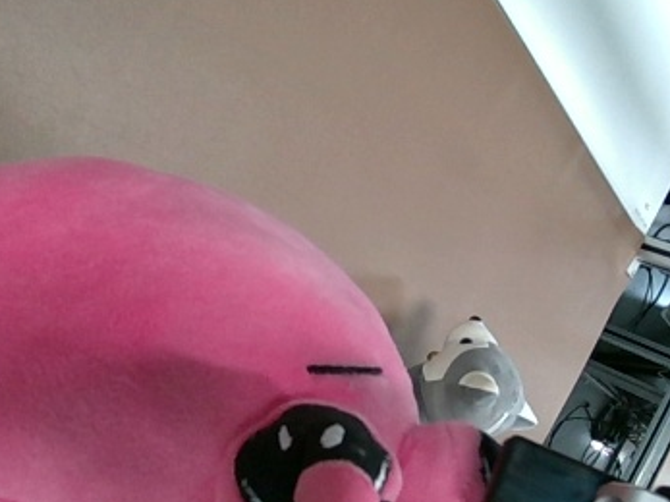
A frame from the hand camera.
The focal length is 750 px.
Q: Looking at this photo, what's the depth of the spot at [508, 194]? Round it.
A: 90 centimetres
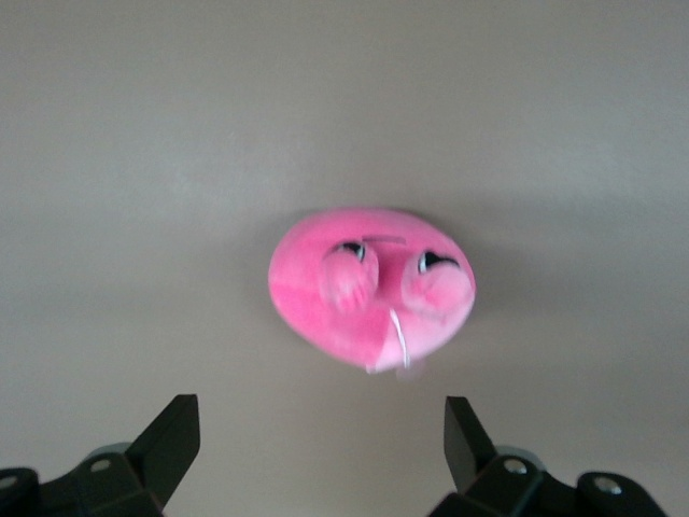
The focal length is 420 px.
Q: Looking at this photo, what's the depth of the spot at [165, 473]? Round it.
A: 12 centimetres
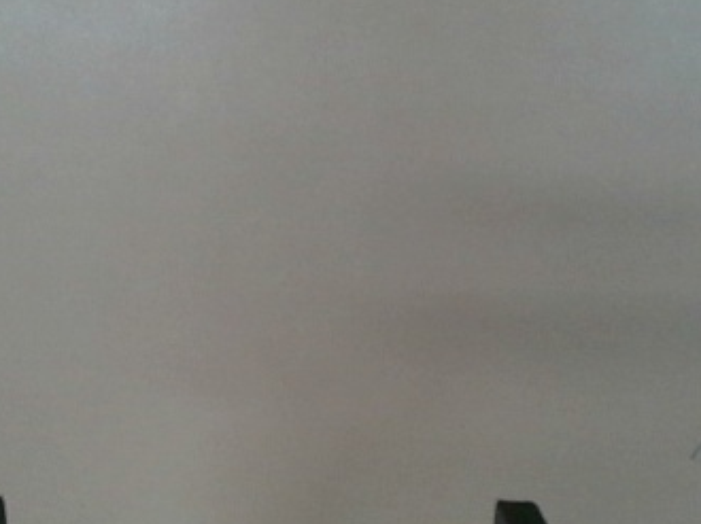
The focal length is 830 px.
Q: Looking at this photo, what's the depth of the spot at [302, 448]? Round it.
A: 67 centimetres
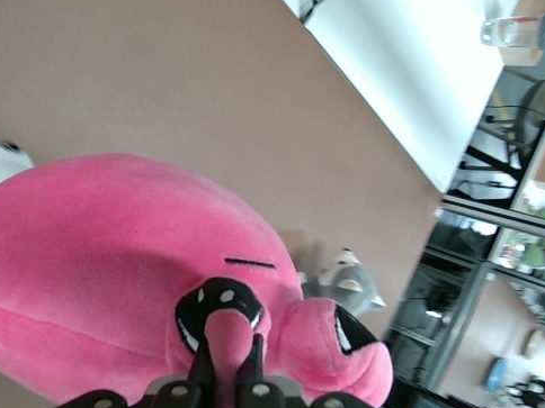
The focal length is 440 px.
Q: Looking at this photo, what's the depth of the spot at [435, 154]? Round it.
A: 116 centimetres
